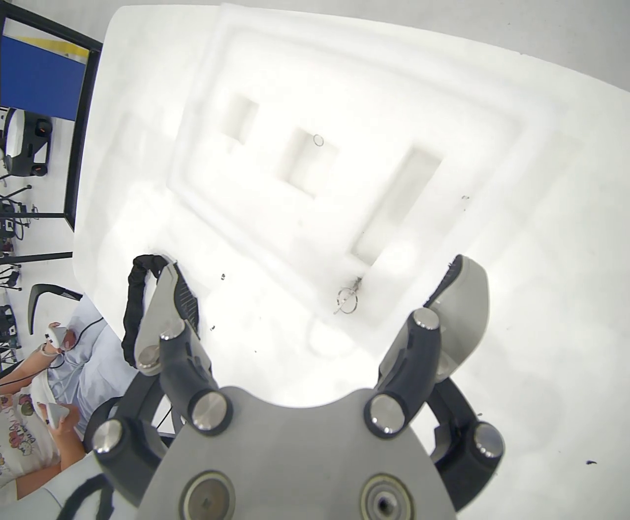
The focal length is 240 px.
- Checking: how far is pixel (x=520, y=245) from pixel (x=134, y=280)?
1) 28.9 cm
2) 49.7 cm
- 2
- Give me the depth of the foam block at (x=305, y=206).
1) 21.1 cm
2) 42.0 cm
- 1
- Which of pixel (x=520, y=245) or pixel (x=193, y=291) is the shorter distance from the camera?
1) pixel (x=520, y=245)
2) pixel (x=193, y=291)
- 1
- In this picture, how far from the camera is pixel (x=534, y=33)?
1) 29.1 cm
2) 53.9 cm
3) 15.7 cm
- 2
- Work out how far pixel (x=99, y=395) is from the foam block at (x=305, y=206).
1) 144.5 cm
2) 87.9 cm
3) 32.5 cm
4) 53.5 cm
- 2
- i need the depth for pixel (x=270, y=185)
1) 38.6 cm
2) 22.5 cm
- 2
- From the camera's point of view, is pixel (x=134, y=280) or pixel (x=393, y=294) farther away?
1) pixel (x=134, y=280)
2) pixel (x=393, y=294)
- 1
- Could you estimate how far pixel (x=99, y=395) is from the camera?
1) 64.9 cm
2) 108.8 cm
- 1
